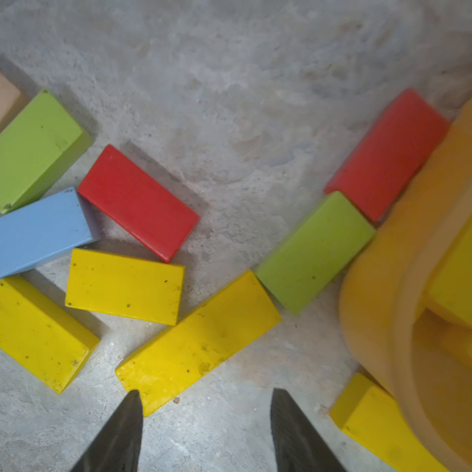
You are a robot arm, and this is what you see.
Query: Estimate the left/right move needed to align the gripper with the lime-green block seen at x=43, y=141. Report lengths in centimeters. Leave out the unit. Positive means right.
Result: -8.8
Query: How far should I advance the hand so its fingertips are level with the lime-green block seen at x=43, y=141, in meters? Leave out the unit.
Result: 0.086
